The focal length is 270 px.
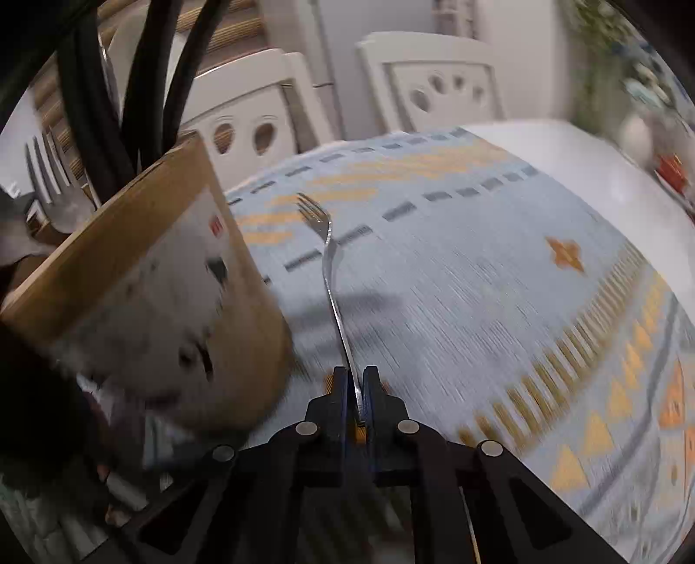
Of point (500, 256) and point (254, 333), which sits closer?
point (254, 333)

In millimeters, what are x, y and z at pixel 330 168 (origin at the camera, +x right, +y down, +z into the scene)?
(-19, -143, 249)

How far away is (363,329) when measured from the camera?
5.68 inches

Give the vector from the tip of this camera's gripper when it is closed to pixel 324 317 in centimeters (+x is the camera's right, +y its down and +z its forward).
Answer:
(-1.5, -3.1, 2.3)

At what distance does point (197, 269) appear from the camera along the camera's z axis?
69 mm

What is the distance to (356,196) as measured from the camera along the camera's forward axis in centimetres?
21.5

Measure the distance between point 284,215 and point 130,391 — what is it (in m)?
0.18

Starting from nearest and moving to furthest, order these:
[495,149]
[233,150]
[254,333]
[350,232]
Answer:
[254,333]
[350,232]
[495,149]
[233,150]

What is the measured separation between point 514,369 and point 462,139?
31.7 cm

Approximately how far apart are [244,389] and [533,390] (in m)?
0.14

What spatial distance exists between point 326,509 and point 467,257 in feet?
0.54

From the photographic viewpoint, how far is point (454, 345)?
0.426 ft

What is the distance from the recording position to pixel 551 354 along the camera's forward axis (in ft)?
0.37

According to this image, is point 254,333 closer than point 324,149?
Yes

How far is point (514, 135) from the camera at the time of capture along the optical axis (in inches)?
11.93

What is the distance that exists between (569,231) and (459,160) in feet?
0.47

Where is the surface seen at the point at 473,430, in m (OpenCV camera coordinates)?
(0.057, 0.056, 0.104)

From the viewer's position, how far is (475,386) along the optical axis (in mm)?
116

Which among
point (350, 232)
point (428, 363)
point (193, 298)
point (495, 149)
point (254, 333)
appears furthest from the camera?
point (495, 149)

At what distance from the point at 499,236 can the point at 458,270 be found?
0.06 metres

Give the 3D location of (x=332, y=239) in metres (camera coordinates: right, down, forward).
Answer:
(-0.012, -0.049, 0.188)

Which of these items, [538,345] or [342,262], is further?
[342,262]

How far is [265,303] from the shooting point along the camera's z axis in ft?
0.38

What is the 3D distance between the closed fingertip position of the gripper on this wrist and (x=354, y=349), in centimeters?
1.8

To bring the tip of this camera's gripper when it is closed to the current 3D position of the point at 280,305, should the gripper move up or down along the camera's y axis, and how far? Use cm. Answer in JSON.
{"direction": "up", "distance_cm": 3.8}

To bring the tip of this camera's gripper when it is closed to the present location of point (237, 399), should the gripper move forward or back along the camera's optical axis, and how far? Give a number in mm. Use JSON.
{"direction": "back", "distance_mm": 25}

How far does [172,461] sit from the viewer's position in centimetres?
11.0
